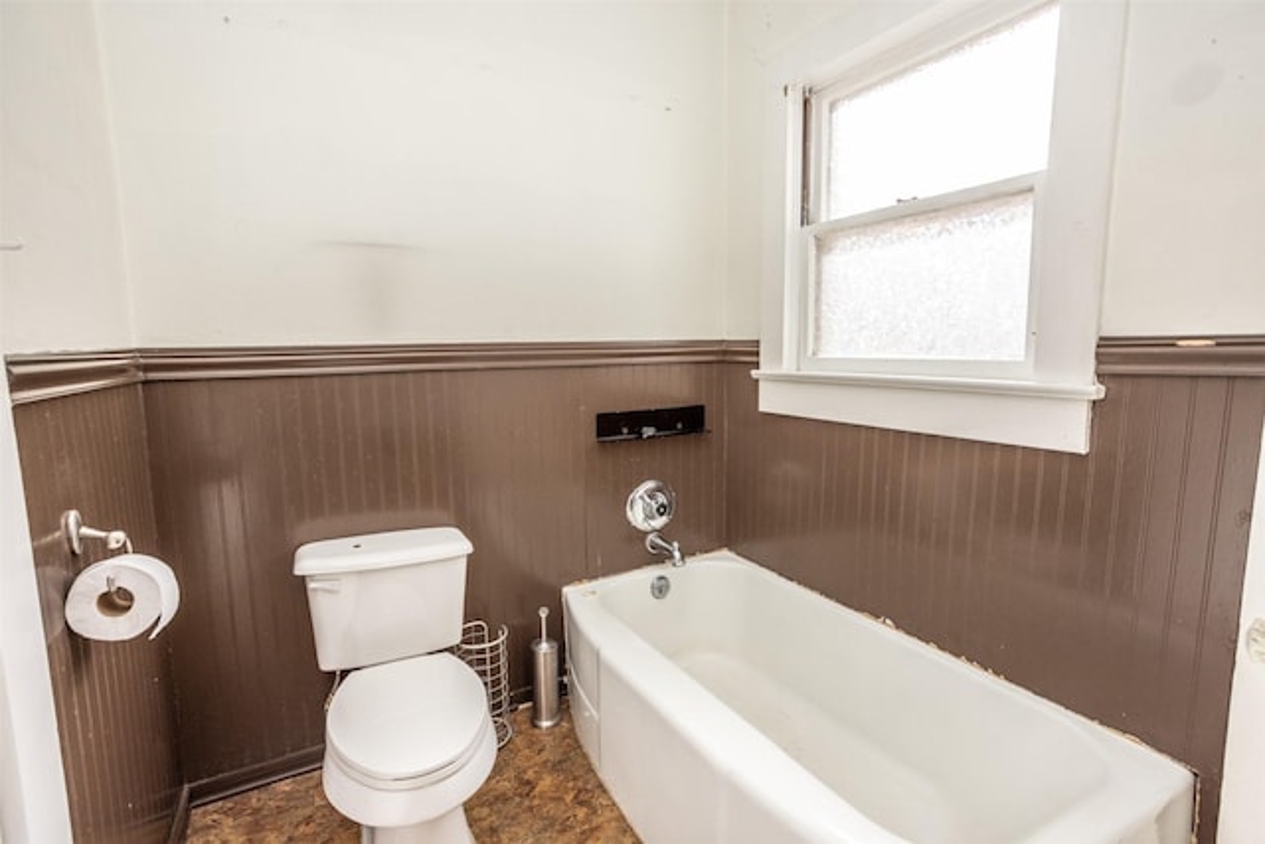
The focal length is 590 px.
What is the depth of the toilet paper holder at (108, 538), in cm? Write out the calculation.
Edge pixels: (63, 536), (126, 532)
True size ~ 10.7 cm
Size in the image = sqrt((126 - 63)**2 + (536 - 532)**2) = 63 px
Distance from the camera = focal length * true size / size in the image = 590 * 10.7 / 63 = 100.2 cm
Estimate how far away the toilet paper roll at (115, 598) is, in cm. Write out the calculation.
Edge pixels: (65, 598), (181, 597)
True size ~ 19.2 cm
Size in the image = sqrt((181 - 65)**2 + (598 - 597)**2) = 116 px
Distance from the camera = focal length * true size / size in the image = 590 * 19.2 / 116 = 97.7 cm
